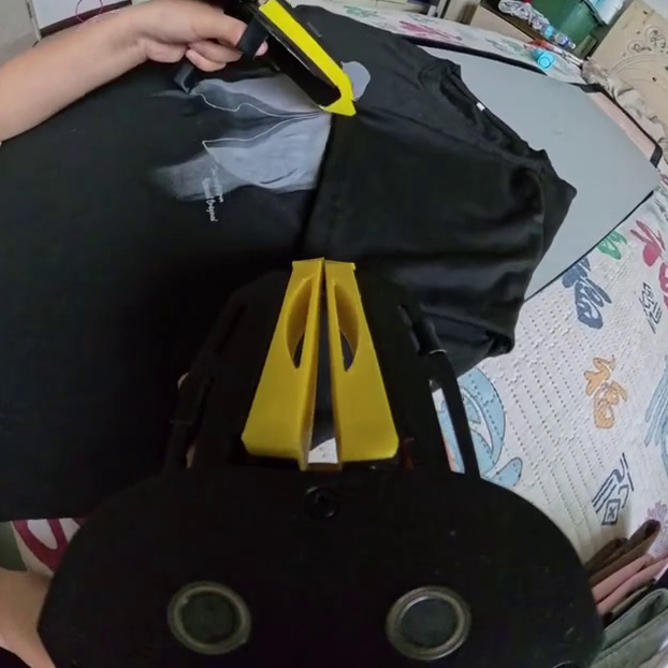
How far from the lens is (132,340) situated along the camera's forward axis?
178 mm

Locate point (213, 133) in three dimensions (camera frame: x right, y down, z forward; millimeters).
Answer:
(-120, -189, 235)

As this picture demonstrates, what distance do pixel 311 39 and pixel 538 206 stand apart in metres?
0.282

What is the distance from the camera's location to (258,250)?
0.692ft

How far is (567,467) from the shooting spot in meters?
0.217

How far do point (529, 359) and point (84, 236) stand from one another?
0.393 m

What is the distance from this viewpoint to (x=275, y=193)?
227mm

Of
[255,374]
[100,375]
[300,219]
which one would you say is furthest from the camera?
[300,219]

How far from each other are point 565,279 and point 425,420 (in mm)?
326

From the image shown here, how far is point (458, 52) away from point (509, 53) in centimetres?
44.7

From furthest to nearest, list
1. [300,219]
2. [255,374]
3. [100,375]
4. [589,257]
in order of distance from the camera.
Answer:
[589,257] → [300,219] → [100,375] → [255,374]

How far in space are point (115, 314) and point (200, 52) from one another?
0.821 feet

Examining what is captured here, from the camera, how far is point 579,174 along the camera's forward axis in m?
0.365

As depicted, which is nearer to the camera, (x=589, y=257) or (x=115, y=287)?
(x=115, y=287)

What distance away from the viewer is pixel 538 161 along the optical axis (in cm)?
31.2

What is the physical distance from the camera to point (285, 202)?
8.91 inches

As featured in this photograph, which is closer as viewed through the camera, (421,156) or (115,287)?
(115,287)

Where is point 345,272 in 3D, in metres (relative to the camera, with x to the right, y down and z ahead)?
(0.004, -0.023, 0.111)

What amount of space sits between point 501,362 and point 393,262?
12.6 cm

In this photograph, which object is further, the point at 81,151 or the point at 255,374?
the point at 81,151

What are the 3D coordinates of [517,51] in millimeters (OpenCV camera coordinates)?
(711, -993, 662)

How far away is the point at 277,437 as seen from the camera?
0.066 m

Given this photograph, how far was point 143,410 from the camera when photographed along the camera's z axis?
6.66 inches
